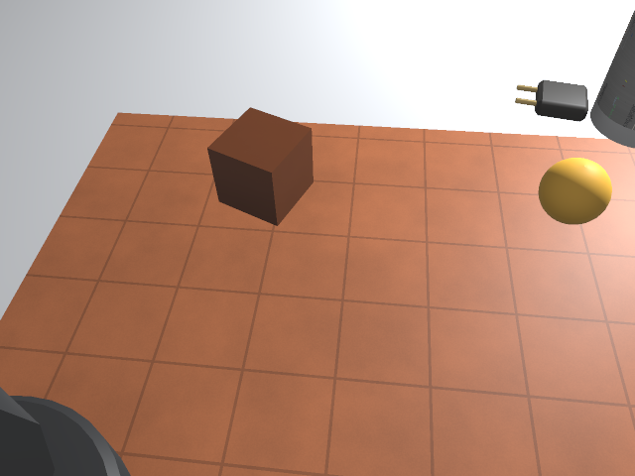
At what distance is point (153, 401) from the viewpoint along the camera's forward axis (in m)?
0.288

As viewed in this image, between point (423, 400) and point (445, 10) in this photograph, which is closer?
point (423, 400)

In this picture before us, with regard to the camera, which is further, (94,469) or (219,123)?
(219,123)

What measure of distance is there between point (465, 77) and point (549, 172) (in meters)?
0.163

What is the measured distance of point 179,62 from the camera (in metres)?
0.503

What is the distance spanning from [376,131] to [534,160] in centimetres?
11.9

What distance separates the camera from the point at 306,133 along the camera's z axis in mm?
354

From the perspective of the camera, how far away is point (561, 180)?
33.9 cm

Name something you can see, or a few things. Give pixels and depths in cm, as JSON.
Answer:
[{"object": "ball", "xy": [574, 190], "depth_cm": 33.4}]

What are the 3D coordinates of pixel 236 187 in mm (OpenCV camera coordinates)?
(-53, -33, 360)

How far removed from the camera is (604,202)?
13.26 inches

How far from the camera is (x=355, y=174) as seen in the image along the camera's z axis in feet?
1.309

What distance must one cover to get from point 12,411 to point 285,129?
0.255m

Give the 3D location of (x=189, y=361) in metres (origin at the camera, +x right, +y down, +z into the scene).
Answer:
(-0.071, 0.068, 0.303)

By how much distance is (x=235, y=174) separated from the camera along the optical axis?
35.0 centimetres

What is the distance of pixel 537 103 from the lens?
43.7 cm

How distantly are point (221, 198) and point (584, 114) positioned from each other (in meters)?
0.286

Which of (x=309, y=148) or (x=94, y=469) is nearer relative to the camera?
(x=94, y=469)
